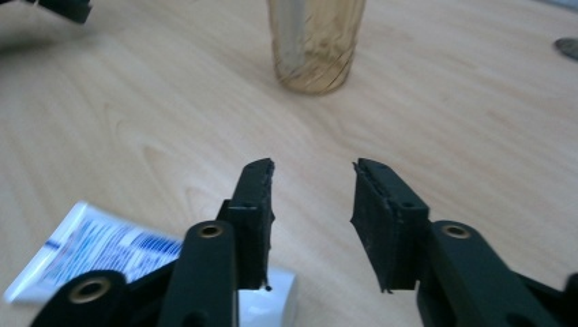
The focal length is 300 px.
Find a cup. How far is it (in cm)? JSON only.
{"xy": [314, 23], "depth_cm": 21.3}
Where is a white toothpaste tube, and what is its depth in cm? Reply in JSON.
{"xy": [94, 241], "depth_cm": 16.4}
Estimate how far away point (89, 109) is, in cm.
26.0
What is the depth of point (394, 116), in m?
0.251
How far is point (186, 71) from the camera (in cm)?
29.0
